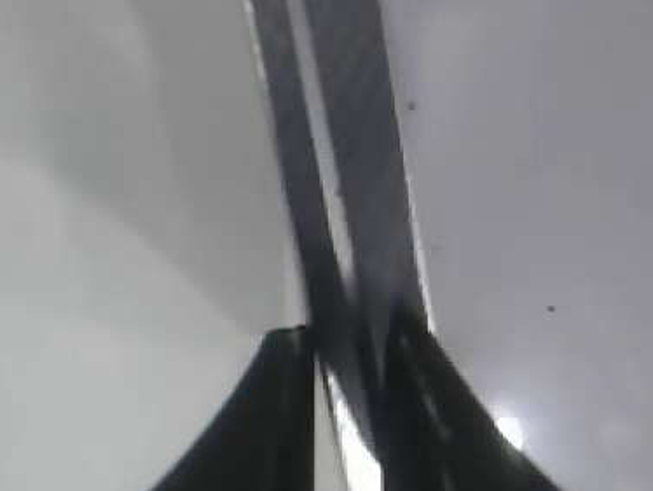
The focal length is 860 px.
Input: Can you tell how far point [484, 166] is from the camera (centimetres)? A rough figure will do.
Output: 13
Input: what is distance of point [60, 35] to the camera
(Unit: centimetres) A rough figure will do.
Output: 12
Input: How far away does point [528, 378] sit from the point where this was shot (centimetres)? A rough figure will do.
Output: 14
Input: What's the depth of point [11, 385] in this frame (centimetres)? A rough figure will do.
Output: 14
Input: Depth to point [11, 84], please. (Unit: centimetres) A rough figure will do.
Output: 12
